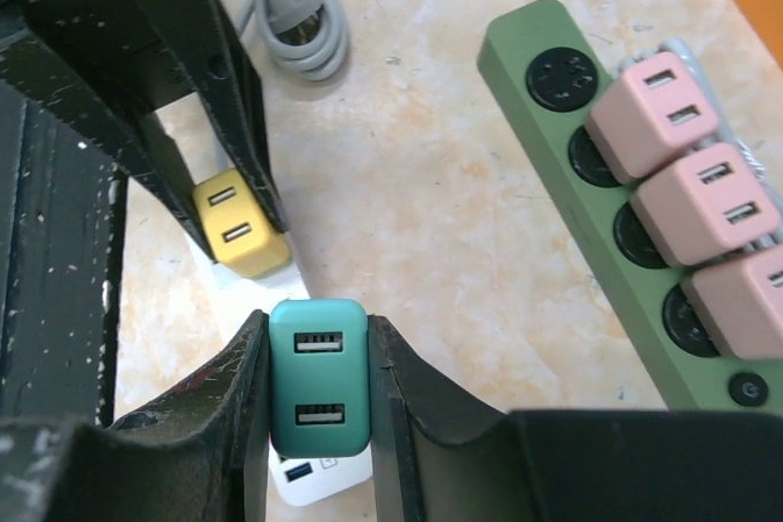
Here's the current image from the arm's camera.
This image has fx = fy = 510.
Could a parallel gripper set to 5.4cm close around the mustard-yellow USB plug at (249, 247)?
yep
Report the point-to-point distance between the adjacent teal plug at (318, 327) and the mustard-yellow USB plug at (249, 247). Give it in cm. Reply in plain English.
Looks like 9cm.
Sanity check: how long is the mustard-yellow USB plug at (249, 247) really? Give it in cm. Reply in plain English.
About 5cm.
